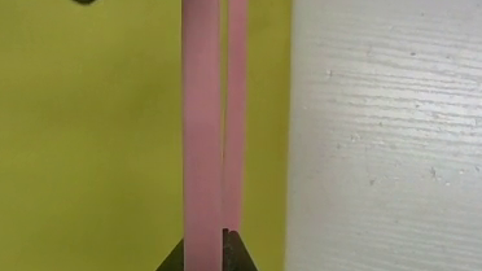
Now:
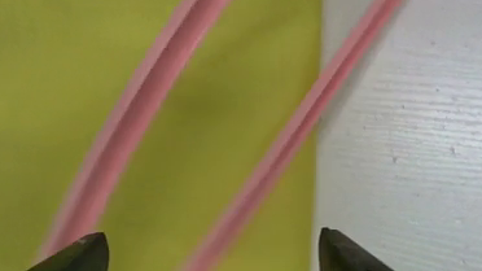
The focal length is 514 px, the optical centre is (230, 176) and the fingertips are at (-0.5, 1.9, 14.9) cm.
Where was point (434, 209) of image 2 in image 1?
[414, 235]
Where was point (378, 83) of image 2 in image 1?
[355, 98]
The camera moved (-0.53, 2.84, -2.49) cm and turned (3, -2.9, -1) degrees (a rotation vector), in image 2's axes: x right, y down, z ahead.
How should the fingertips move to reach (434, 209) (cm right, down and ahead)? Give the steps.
Match in image 1: (414, 235)
Lens distortion: small
Corrected for the turn = (414, 235) rotated by (-3, 2.9, 1) degrees = (444, 267)
Shift in y = 267 - 209 = 58 px
Pixels from centre = 267 - 176 = 91 px
Depth = (focal length · move down - pixels from centre · move ahead) / shift = (514 · 2.84 - 91 · (-2.49)) / 58 = (1459.76 - (-226.59)) / 58 = 1686.35 / 58 = 29.1 cm
Right of the camera = (x - centre x) · depth / focal length = (434 - 230) · 29.1 / 514 = 11.5 cm
Down from the camera = (y - centre y) · depth / focal length = (209 - 176) · 29.1 / 514 = 1.9 cm
From the fingertips = (right, down, depth) - fingertips = (11.5, 1.9, 29.1) - (-0.5, 1.9, 14.9) = (12.0, 0.0, 14.2) cm
Is that point where the fingertips would close? no
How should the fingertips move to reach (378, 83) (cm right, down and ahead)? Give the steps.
Match in image 1: (355, 98)
Lens distortion: small
Corrected for the turn = (355, 98) rotated by (-3, 2.9, 1) degrees = (383, 127)
Shift in y = 127 - 83 = 44 px
Pixels from centre = 127 - 176 = -49 px
Depth = (focal length · move down - pixels from centre · move ahead) / shift = (514 · 2.84 - (-49) · (-2.49)) / 44 = (1459.76 - 122.01) / 44 = 1337.75 / 44 = 30.4 cm
Right of the camera = (x - centre x) · depth / focal length = (378 - 230) · 30.4 / 514 = 8.8 cm
Down from the camera = (y - centre y) · depth / focal length = (83 - 176) · 30.4 / 514 = -5.5 cm
From the fingertips = (right, down, depth) - fingertips = (8.8, -5.5, 30.4) - (-0.5, 1.9, 14.9) = (9.3, -7.4, 15.5) cm
Is that point where the fingertips would close? no
